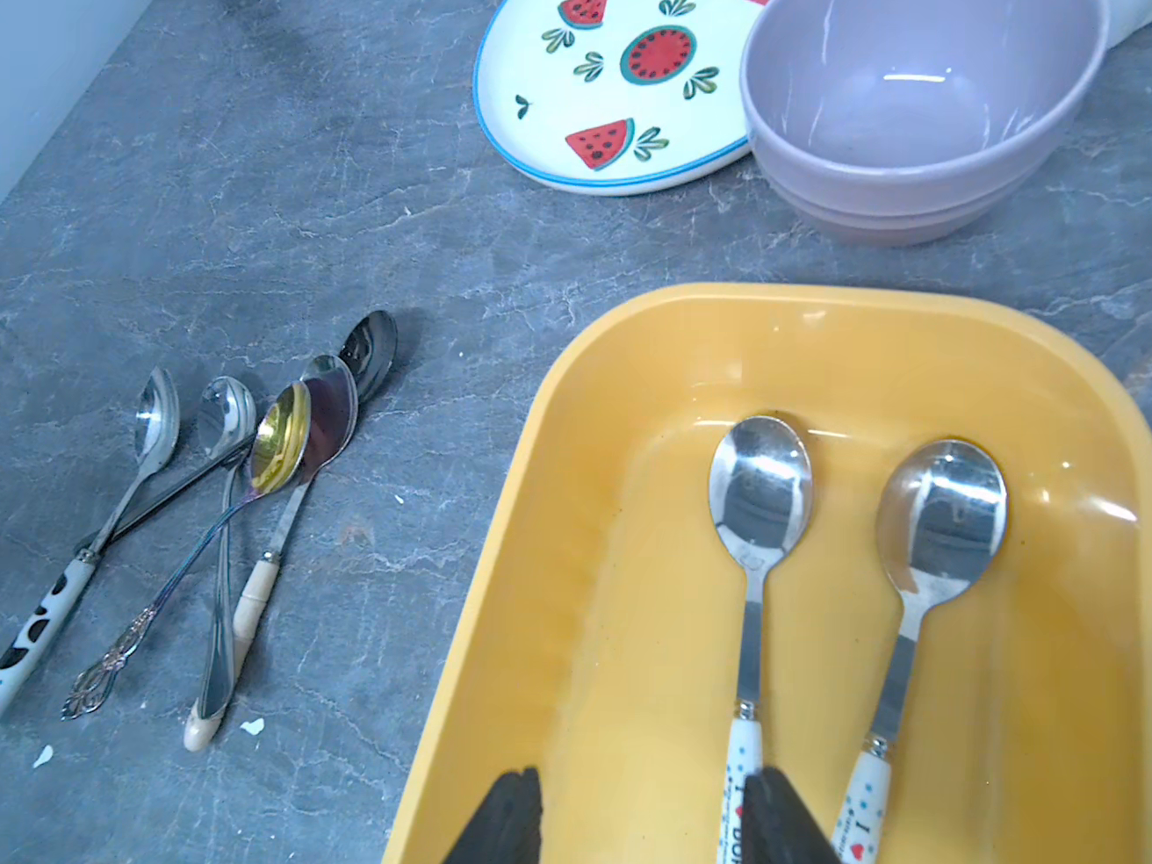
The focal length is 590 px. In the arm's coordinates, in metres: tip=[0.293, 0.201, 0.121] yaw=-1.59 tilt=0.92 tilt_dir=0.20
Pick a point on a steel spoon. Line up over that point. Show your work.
Steel spoon: pixel (946, 493)
Going straight down, the gripper lands at: (732, 777)
Error right in the image: about 0.074 m
Error up in the image: about 0.077 m
Image right, in the arm's axes = (cos(yaw), sin(yaw)) = (cos(-1.59), sin(-1.59)) = (-0.019, -1.000)
Image up, in the arm's axes = (-sin(yaw), cos(yaw)) = (1.000, -0.019)
Move = error right * image right + error up * image up = 0.074 * (-0.019, -1.000) + 0.077 * (1.000, -0.019) = (0.076, -0.075) m
Goal = tip + move = (0.293, 0.201) + (0.076, -0.075) = (0.369, 0.126) m
Distance to move = sqrt(0.076^2 + (-0.075)^2) = 0.107 m
Already lined up (within 0.02 m)? 0.107 >= 0.02, so no
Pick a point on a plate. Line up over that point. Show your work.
Plate: pixel (606, 64)
Going straight down, the gripper lands at: (732, 777)
Error right in the image: about -0.048 m
Error up in the image: about 0.328 m
Image right, in the arm's axes = (cos(yaw), sin(yaw)) = (cos(-1.59), sin(-1.59)) = (-0.019, -1.000)
Image up, in the arm's axes = (-sin(yaw), cos(yaw)) = (1.000, -0.019)
Move = error right * image right + error up * image up = -0.048 * (-0.019, -1.000) + 0.328 * (1.000, -0.019) = (0.329, 0.042) m
Goal = tip + move = (0.293, 0.201) + (0.329, 0.042) = (0.622, 0.243) m
Distance to move = sqrt(0.329^2 + 0.042^2) = 0.332 m
Already lined up (within 0.02 m)? 0.332 >= 0.02, so no
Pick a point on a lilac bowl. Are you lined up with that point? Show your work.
Lilac bowl: pixel (922, 54)
Going straight down, the gripper lands at: (732, 777)
Error right in the image: about 0.094 m
Error up in the image: about 0.245 m
Image right, in the arm's axes = (cos(yaw), sin(yaw)) = (cos(-1.59), sin(-1.59)) = (-0.019, -1.000)
Image up, in the arm's axes = (-sin(yaw), cos(yaw)) = (1.000, -0.019)
Move = error right * image right + error up * image up = 0.094 * (-0.019, -1.000) + 0.245 * (1.000, -0.019) = (0.243, -0.099) m
Goal = tip + move = (0.293, 0.201) + (0.243, -0.099) = (0.536, 0.102) m
Distance to move = sqrt(0.243^2 + (-0.099)^2) = 0.262 m
Lined up (within 0.02 m)? 0.262 >= 0.02, so no
